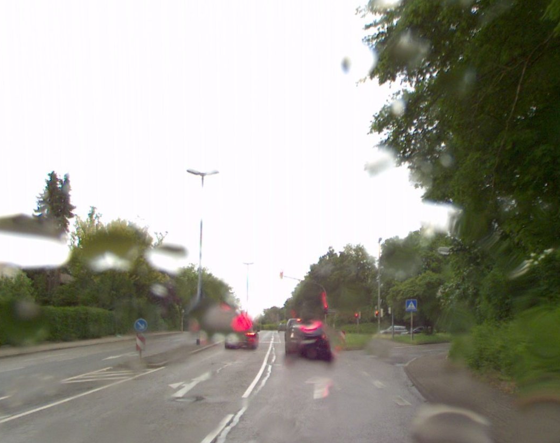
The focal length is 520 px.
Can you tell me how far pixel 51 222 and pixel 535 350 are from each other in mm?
47534

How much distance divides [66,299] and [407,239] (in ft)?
149

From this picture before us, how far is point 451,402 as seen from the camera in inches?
356

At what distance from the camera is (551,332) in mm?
9897

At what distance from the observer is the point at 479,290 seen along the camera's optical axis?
18.3 meters

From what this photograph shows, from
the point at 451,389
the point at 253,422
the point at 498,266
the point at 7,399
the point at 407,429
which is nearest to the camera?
the point at 407,429

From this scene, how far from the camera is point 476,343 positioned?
45.5 feet

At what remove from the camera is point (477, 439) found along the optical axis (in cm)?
613

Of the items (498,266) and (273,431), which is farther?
(498,266)

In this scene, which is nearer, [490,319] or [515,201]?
[515,201]

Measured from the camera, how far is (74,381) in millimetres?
13410

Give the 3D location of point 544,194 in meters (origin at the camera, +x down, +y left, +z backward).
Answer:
(-0.62, -6.54, -12.77)

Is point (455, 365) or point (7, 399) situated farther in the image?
point (455, 365)

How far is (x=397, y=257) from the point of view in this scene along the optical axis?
243 feet

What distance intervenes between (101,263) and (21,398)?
125 ft

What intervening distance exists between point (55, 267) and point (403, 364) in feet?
123

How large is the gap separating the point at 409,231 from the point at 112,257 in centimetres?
4493

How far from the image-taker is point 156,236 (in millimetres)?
53030

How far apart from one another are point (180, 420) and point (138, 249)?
143ft

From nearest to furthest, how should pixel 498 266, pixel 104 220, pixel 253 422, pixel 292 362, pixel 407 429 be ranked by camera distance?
pixel 407 429, pixel 253 422, pixel 498 266, pixel 292 362, pixel 104 220

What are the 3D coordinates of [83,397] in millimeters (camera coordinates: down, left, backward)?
(3620, 4093, -10563)

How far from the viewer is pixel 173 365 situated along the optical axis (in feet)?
59.7

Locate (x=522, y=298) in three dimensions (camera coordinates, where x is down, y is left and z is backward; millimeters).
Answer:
(2146, -6931, -14255)
